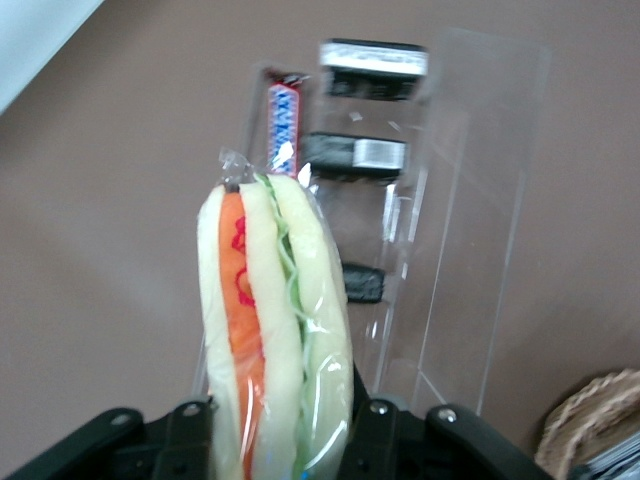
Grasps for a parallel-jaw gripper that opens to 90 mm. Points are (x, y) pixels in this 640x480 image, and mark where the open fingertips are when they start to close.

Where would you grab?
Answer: [[361, 121], [379, 30]]

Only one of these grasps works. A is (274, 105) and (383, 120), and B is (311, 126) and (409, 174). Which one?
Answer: B

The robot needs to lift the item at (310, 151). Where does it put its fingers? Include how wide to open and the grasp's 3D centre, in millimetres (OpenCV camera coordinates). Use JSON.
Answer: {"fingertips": [[349, 194], [354, 130]], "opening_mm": 52, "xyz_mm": [23, -64, 314]}

